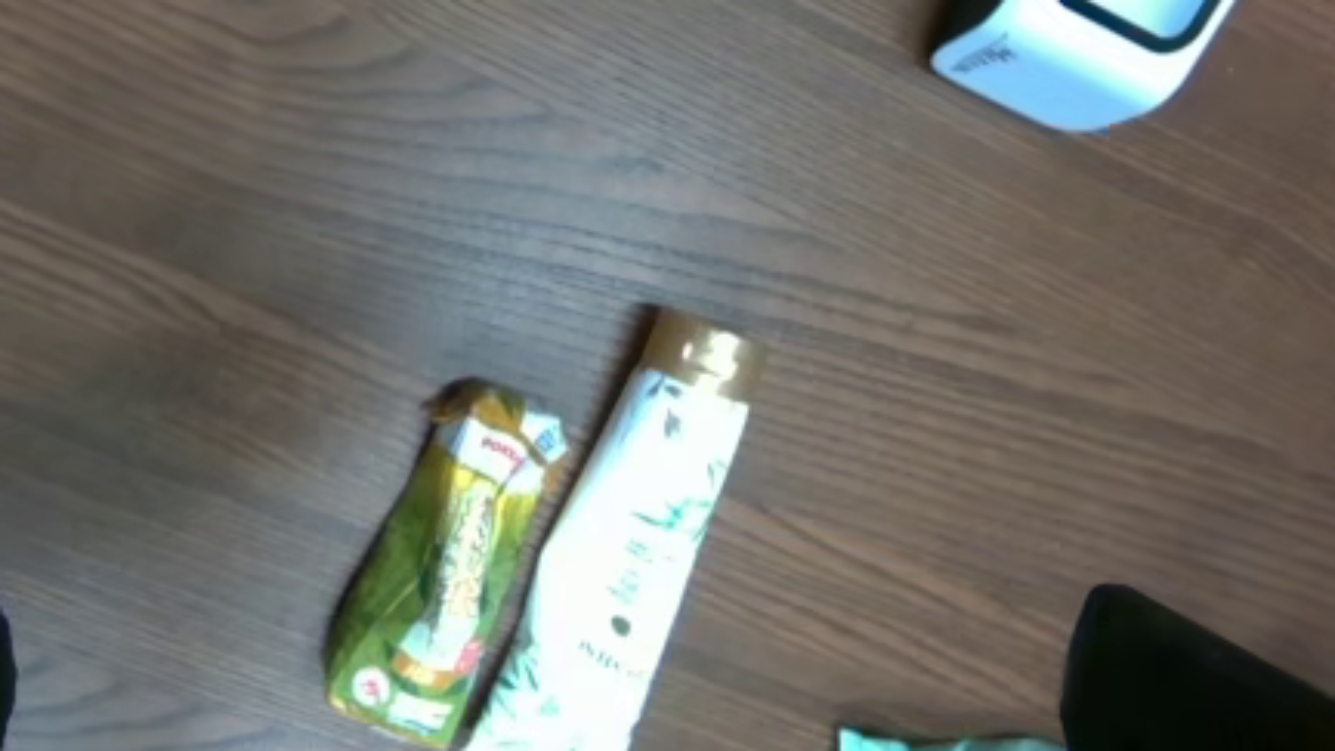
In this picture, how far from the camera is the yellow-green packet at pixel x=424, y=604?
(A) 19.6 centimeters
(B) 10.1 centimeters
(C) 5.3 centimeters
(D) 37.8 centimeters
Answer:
D
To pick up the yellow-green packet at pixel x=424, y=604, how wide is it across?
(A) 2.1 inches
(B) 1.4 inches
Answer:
A
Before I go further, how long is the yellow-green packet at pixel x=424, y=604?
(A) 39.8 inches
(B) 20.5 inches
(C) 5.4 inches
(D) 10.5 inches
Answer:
C
